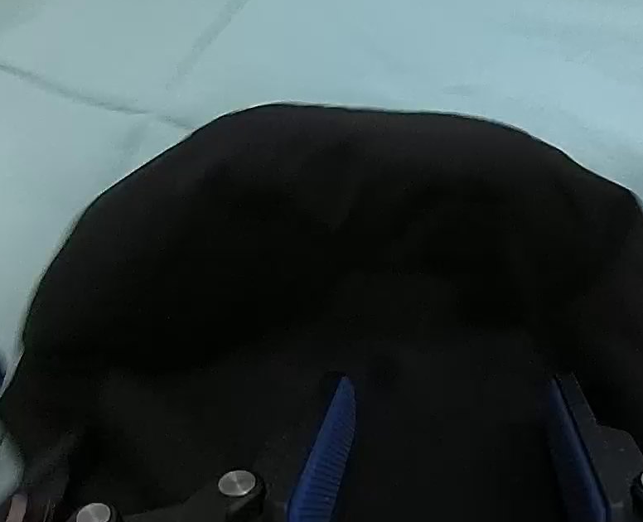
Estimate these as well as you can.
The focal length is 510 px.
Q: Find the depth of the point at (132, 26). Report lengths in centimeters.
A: I'd say 29.4 cm.
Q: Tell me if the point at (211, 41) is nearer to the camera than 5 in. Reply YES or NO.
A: NO
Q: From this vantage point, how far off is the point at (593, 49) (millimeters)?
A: 169 mm or so.
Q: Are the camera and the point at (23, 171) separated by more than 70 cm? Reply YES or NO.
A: NO
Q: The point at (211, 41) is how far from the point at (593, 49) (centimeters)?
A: Straight line: 19.2 cm.
